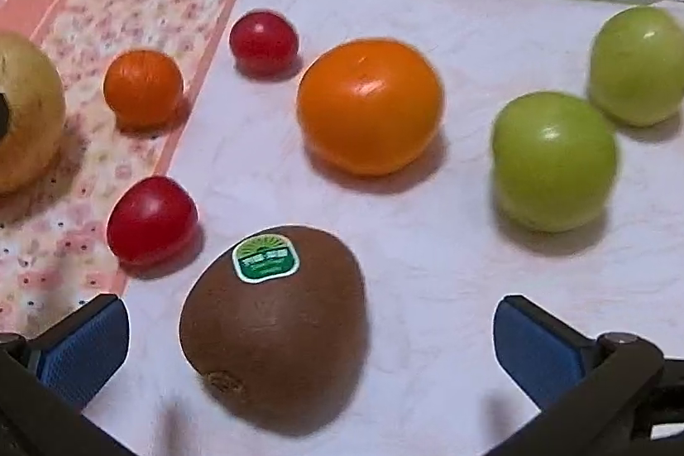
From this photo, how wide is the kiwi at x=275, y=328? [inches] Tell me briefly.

The estimated width of the kiwi at x=275, y=328 is 2.3in.

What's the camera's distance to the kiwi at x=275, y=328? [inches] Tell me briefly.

From the lens, the kiwi at x=275, y=328 is about 6.5in away.

